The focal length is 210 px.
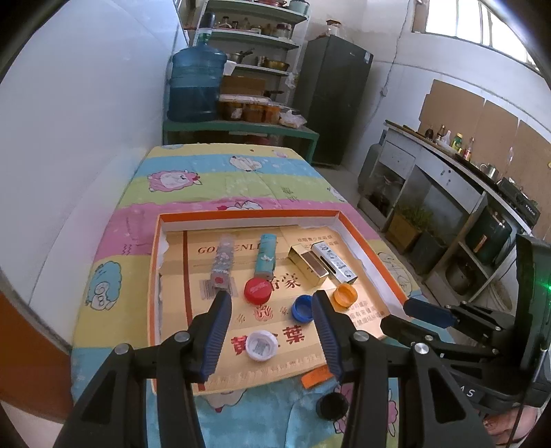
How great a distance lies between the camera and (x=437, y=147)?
0.83m

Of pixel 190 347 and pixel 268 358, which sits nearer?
pixel 190 347

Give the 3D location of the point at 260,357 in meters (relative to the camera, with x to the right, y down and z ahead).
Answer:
(-0.011, 0.108, 0.174)

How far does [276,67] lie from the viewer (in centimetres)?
150.4

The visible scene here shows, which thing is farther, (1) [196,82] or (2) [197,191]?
(1) [196,82]

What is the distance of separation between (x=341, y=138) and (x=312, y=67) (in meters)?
0.85

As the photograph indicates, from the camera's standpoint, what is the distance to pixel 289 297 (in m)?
0.24

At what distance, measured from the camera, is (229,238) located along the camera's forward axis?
0.27 metres

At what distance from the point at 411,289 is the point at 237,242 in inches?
11.51

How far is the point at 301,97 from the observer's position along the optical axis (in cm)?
173.6

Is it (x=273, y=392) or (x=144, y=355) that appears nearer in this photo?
(x=144, y=355)

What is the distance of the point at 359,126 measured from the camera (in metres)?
1.99

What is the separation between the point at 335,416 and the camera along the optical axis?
0.444ft

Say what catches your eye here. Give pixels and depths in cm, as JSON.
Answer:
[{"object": "shallow orange-rimmed box", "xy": [373, 257], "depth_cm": 29.2}, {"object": "white cap", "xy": [262, 344], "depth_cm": 18.6}, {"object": "black cap", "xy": [332, 406], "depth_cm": 14.1}, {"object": "blue cap", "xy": [302, 308], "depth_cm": 22.8}, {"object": "red cap", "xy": [258, 291], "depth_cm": 22.1}, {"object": "quilt", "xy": [206, 165], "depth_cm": 48.1}]

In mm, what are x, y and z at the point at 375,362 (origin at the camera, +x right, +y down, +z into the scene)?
(36, 42, 59)

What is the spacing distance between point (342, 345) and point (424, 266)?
1.36 metres

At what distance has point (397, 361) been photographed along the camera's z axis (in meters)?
0.06

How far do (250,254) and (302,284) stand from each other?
0.263 ft
